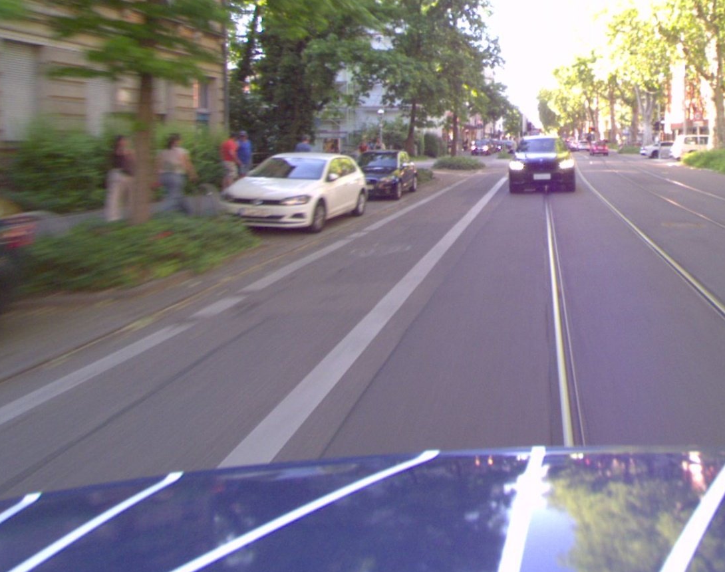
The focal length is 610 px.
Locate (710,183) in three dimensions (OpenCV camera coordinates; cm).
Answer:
(1250, -339, 1953)

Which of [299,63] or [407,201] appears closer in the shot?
[407,201]

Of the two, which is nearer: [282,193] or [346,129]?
[282,193]

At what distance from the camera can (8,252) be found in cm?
625

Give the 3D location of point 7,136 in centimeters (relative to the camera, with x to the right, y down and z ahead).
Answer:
(-704, -329, 1479)

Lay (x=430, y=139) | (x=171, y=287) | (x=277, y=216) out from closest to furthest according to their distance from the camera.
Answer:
(x=171, y=287)
(x=277, y=216)
(x=430, y=139)

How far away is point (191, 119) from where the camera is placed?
66.0ft

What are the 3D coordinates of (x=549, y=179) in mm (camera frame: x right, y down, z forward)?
(5185, -2847, 16283)

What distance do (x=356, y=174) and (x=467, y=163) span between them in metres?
20.9

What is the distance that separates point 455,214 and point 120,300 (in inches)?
321

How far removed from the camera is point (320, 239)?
476 inches

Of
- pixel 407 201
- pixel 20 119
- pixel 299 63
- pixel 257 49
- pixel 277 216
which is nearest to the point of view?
pixel 277 216

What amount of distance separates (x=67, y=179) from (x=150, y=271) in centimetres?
663

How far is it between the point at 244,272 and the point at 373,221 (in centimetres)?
564

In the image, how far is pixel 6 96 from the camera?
14605 millimetres

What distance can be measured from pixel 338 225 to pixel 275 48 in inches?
581

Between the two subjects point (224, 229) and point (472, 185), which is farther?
point (472, 185)

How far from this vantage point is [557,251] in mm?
8688

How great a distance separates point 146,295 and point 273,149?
20093mm

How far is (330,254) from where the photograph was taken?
10406mm

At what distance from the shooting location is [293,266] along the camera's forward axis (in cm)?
980

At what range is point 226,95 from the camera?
21676 mm

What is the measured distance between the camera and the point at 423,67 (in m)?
21.2
